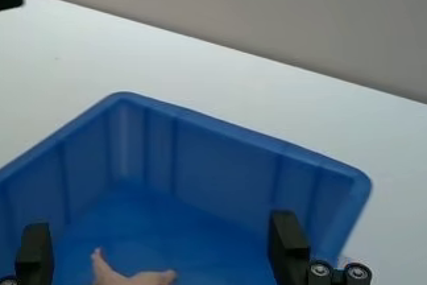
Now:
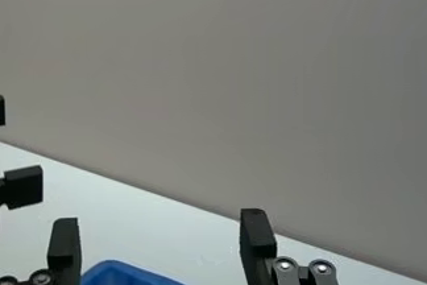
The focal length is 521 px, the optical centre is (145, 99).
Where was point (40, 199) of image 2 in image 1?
[19, 2]
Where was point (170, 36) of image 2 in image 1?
out of view
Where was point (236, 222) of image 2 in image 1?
[262, 56]
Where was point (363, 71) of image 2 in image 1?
out of view
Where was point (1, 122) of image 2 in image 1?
out of view
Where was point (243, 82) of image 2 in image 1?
out of view
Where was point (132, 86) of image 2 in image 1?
out of view
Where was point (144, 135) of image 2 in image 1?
out of view
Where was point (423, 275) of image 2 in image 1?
out of view
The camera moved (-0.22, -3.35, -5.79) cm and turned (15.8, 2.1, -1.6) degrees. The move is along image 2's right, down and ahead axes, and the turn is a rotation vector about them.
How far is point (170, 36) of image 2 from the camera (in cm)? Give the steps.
Same point in image 1: out of view, so can't triangulate
Depth ≈ 65.1 cm
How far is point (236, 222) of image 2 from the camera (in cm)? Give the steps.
Same point in image 1: (262, 56)
Lens distortion: small
Corrected for the turn = (262, 56) rotated by (-15.8, -2.1, 1.6) degrees = (243, 204)
Shift in y = 204 − 222 = -18 px
Pixels from centre = 204 − 99 = 105 px
Depth = (focal length × move down − pixels from centre × move ahead) ÷ shift = (521 × (-3.35) − 105 × (-5.79)) ÷ (-18) = (-1745.35 − (-607.95)) ÷ (-18) = -1137.4 ÷ (-18) = 63.2 cm
